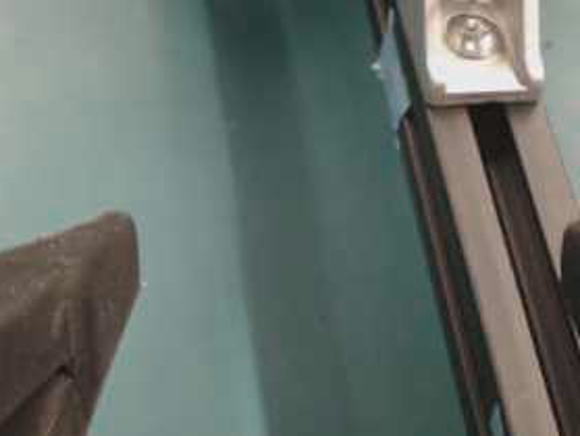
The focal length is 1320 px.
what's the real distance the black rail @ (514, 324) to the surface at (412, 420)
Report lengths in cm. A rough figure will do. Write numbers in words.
four centimetres
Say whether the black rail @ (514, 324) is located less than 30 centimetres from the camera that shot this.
yes
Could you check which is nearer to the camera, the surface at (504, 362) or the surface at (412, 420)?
the surface at (504, 362)
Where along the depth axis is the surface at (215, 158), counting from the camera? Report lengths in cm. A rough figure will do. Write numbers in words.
twenty-four centimetres
